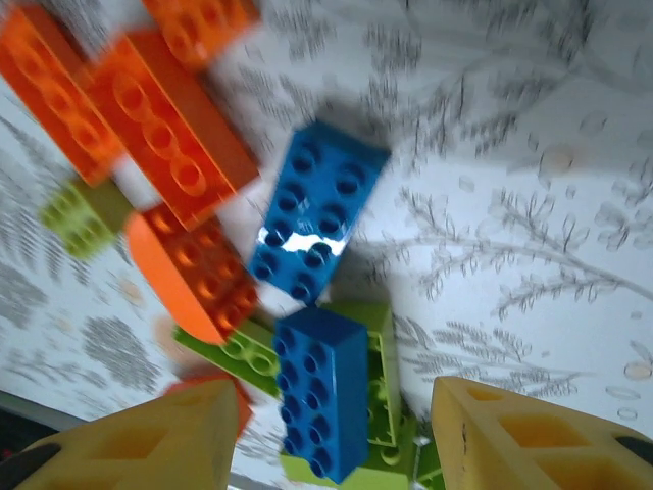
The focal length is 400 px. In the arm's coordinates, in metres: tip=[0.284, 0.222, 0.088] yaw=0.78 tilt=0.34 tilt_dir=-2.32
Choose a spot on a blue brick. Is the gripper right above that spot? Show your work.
Blue brick: pixel (319, 377)
Spot straight below the gripper: (395, 254)
Gap right in the image: about -0.018 m
Gap up in the image: about -0.034 m
Image right, in the arm's axes = (cos(yaw), sin(yaw)) = (cos(0.78), sin(0.78)) = (0.711, 0.703)
Image up, in the arm's axes = (-sin(yaw), cos(yaw)) = (-0.703, 0.711)
Move = gap right * image right + gap up * image up = -0.018 * (0.711, 0.703) + (-0.034) * (-0.703, 0.711) = (0.011, -0.037) m
Goal = tip + move = (0.284, 0.222) + (0.011, -0.037) = (0.295, 0.185) m
Distance to move = sqrt(0.011^2 + (-0.037)^2) = 0.039 m
Lined up (within 0.02 m)? 0.039 >= 0.02, so no
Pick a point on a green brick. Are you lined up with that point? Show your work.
Green brick: pixel (383, 343)
Spot straight below the gripper: (395, 254)
Gap right in the image: about 0.001 m
Gap up in the image: about -0.028 m
Image right, in the arm's axes = (cos(yaw), sin(yaw)) = (cos(0.78), sin(0.78)) = (0.711, 0.703)
Image up, in the arm's axes = (-sin(yaw), cos(yaw)) = (-0.703, 0.711)
Move = gap right * image right + gap up * image up = 0.001 * (0.711, 0.703) + (-0.028) * (-0.703, 0.711) = (0.020, -0.019) m
Goal = tip + move = (0.284, 0.222) + (0.020, -0.019) = (0.304, 0.203) m
Distance to move = sqrt(0.020^2 + (-0.019)^2) = 0.028 m
Lined up (within 0.02 m)? 0.028 >= 0.02, so no
